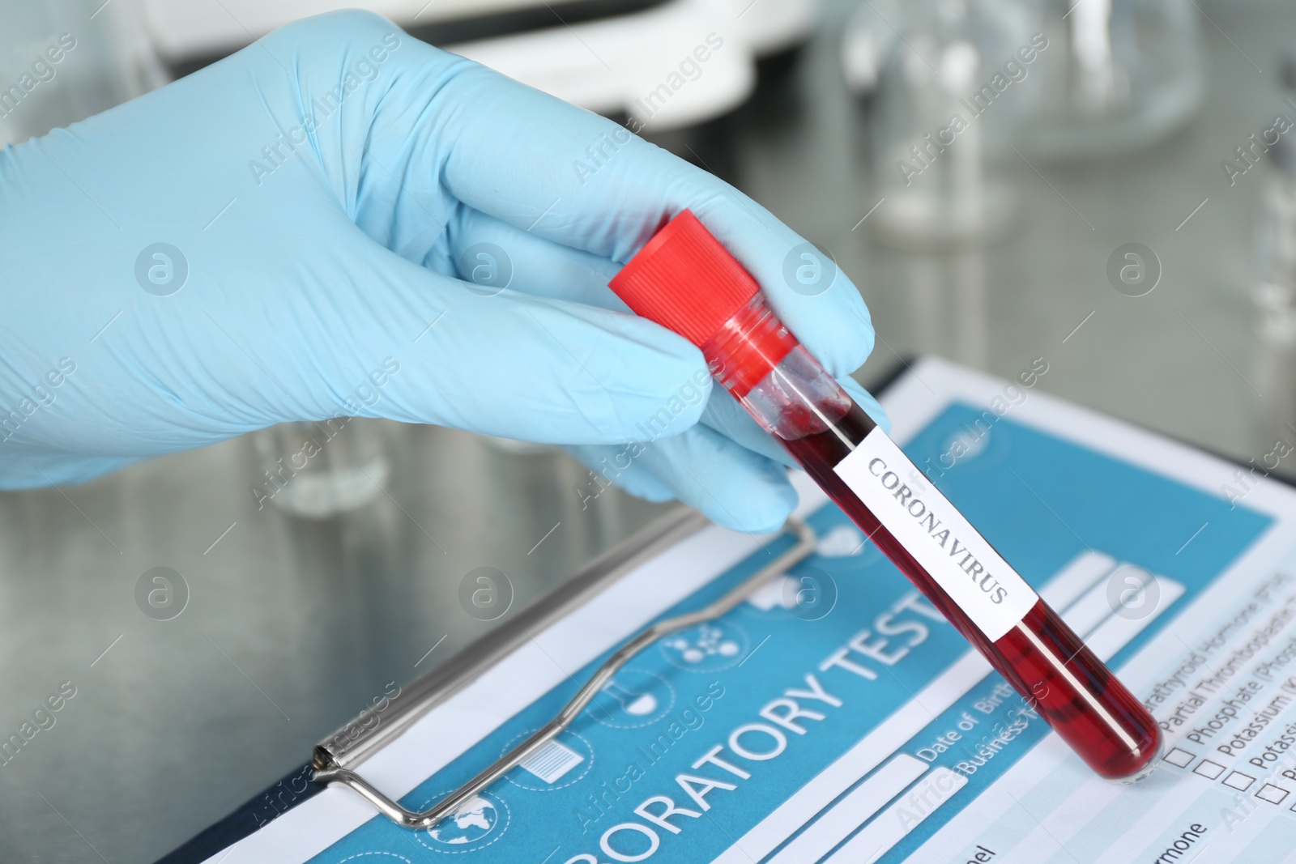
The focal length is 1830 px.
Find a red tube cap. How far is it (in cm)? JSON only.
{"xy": [684, 280], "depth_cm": 25.9}
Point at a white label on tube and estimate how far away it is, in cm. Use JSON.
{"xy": [937, 535], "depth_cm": 25.8}
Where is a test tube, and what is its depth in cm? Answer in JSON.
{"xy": [887, 494], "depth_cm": 25.9}
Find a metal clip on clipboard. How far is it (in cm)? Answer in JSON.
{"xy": [569, 712], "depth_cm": 27.1}
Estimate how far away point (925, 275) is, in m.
0.403
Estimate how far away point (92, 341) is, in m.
0.271
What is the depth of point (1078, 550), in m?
0.297
